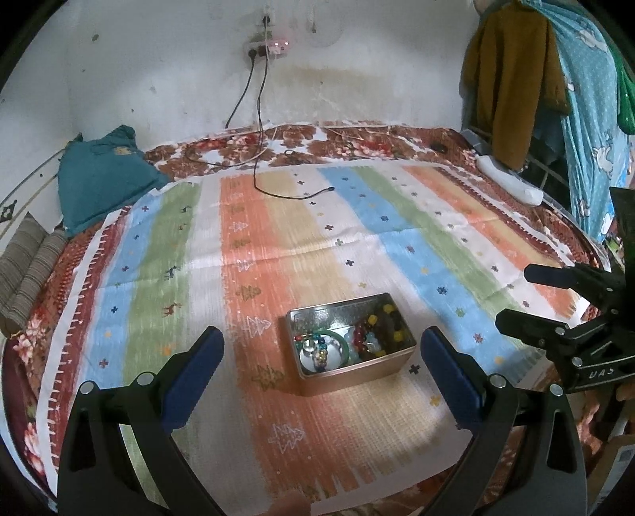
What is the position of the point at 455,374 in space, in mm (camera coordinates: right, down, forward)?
(50, 43, 75)

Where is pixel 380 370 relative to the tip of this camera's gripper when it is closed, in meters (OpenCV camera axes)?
(0.071, 0.097, 0.139)

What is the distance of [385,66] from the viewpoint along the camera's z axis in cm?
88.1

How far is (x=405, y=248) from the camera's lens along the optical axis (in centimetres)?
49.6

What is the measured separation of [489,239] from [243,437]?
2.325 feet

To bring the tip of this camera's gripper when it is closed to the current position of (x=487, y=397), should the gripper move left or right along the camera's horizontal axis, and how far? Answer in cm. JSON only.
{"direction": "right", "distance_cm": 5.5}

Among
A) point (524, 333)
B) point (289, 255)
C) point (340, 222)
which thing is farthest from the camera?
point (340, 222)

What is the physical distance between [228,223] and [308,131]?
2.180 ft

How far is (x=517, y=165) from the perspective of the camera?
840 mm

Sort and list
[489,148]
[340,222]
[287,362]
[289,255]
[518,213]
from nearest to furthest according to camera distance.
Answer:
1. [287,362]
2. [289,255]
3. [340,222]
4. [518,213]
5. [489,148]

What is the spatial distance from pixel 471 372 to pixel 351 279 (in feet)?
1.175

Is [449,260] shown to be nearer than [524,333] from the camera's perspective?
No

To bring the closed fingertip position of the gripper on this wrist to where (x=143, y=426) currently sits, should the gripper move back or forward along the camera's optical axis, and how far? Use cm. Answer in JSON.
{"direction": "back", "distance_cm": 8.5}

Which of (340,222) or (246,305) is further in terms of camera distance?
(340,222)

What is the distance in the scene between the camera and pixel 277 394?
0.265 m

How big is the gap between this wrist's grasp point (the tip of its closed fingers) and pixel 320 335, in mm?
216

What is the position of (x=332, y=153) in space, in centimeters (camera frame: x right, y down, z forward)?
(4.3, -42.3, 89.0)

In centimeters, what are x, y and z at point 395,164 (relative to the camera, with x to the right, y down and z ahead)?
(29.3, -38.5, 88.2)

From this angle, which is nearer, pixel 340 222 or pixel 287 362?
pixel 287 362

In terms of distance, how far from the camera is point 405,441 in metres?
0.217

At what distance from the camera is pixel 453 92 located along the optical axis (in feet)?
3.348

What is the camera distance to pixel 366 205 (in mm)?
615

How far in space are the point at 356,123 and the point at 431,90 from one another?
518 millimetres

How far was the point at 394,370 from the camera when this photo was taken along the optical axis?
0.290 meters

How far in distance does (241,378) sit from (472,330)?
0.366 metres

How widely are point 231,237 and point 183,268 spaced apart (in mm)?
126

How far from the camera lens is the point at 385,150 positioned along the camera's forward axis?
3.153 feet
